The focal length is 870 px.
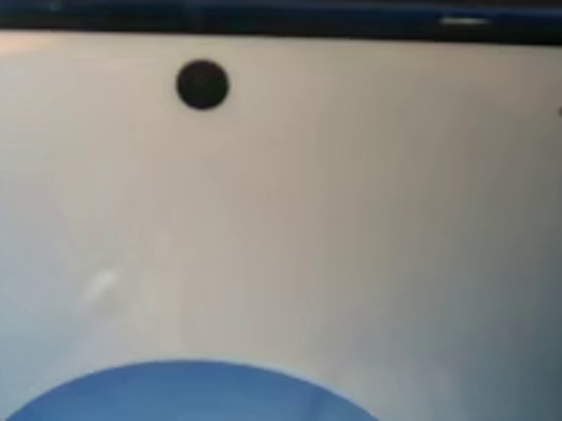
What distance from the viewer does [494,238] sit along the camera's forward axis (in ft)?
0.210

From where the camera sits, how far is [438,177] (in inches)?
2.43

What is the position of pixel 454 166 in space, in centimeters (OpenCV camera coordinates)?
(1.2, -0.3, 6.1)

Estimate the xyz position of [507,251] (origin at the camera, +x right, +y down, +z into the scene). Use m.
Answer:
(0.016, 0.003, 0.064)

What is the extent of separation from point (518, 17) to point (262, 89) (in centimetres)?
1.7

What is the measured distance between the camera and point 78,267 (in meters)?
0.064

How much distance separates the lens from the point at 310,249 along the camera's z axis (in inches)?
2.53

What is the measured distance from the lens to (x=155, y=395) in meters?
0.069

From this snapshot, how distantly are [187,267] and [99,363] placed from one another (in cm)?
1.1

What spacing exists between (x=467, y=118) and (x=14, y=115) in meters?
0.031

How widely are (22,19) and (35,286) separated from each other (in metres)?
0.020

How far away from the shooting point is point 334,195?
62 millimetres

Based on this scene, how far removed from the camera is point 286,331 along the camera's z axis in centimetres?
6.7

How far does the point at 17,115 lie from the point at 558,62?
1.42 inches

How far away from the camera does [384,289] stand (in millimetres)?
66

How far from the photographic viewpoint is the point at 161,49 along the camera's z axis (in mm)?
58

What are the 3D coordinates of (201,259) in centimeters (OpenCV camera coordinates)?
(-0.6, 0.4, 6.4)

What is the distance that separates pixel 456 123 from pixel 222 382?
0.089 feet
